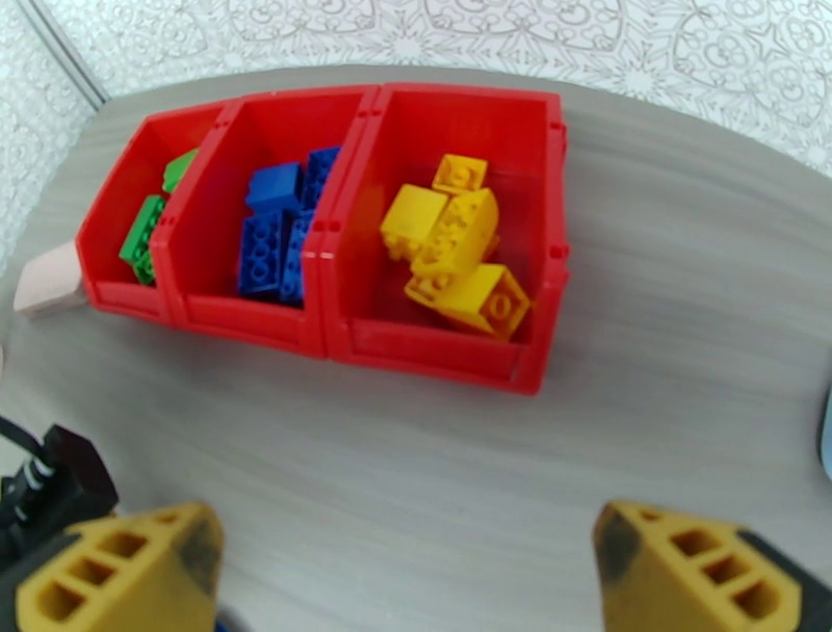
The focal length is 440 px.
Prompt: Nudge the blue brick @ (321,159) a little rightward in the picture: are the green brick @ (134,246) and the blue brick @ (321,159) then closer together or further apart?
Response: further apart

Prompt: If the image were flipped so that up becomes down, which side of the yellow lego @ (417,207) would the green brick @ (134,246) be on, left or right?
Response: left

